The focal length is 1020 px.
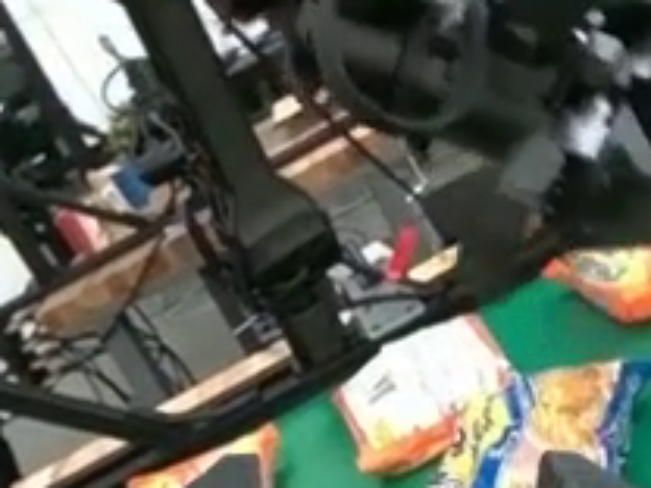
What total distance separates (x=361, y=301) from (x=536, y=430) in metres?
0.34

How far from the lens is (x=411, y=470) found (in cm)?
61.4

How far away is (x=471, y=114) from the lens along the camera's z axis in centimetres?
37.2

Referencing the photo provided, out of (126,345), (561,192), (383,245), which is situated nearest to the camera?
(561,192)

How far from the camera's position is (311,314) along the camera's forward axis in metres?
0.81

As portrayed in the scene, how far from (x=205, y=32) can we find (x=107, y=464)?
374mm

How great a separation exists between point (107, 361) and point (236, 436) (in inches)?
48.61

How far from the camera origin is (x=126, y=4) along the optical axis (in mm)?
680

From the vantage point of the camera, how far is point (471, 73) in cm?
38.2

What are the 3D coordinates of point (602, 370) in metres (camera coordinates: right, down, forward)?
(0.148, 0.068, 0.536)

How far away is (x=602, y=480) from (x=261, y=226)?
677mm

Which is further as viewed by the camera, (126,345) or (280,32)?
(126,345)

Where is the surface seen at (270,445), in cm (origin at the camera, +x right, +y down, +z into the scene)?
(-4.0, 14.5, 71.9)

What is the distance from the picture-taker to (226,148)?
73.8 centimetres

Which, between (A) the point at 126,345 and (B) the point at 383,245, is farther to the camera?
(A) the point at 126,345

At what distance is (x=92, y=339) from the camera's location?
1.97m

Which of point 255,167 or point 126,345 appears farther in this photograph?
point 126,345

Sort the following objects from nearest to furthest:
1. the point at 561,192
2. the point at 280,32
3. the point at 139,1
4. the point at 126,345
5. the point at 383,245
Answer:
1. the point at 561,192
2. the point at 280,32
3. the point at 139,1
4. the point at 383,245
5. the point at 126,345

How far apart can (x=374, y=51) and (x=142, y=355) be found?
1656 mm

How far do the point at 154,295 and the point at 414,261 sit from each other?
1.17 metres

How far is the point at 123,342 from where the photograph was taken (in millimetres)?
1985

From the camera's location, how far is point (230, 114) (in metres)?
0.73

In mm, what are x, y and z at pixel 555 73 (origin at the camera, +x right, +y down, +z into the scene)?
(85, -62, 379)
